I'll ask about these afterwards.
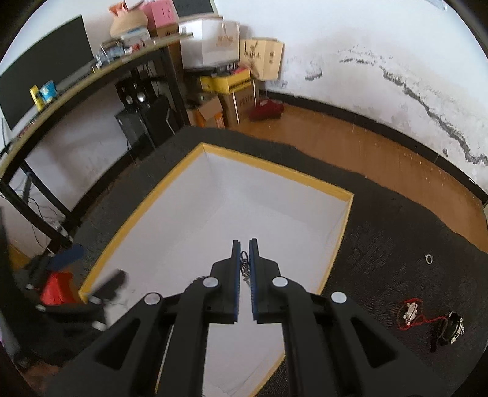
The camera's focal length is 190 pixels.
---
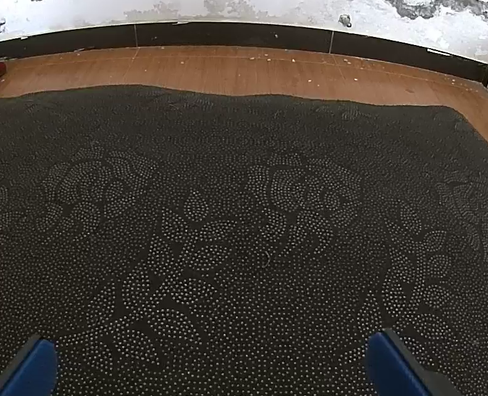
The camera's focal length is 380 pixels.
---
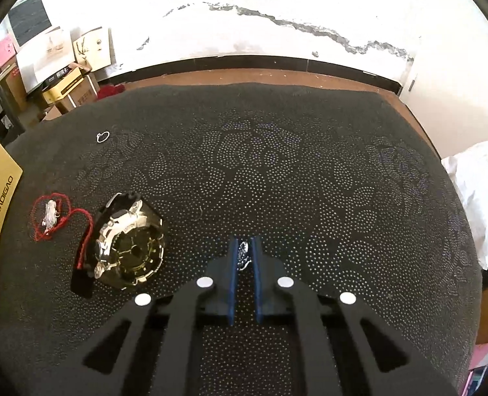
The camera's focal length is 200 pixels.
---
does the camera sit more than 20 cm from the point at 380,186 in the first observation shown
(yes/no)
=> yes
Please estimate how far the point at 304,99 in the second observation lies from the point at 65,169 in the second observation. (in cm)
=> Approximately 24.6 cm.
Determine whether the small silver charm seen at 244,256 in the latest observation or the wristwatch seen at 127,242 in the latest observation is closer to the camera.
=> The wristwatch, I think.
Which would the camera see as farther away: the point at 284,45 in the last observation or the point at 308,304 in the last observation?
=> The farther one is the point at 284,45 in the last observation.
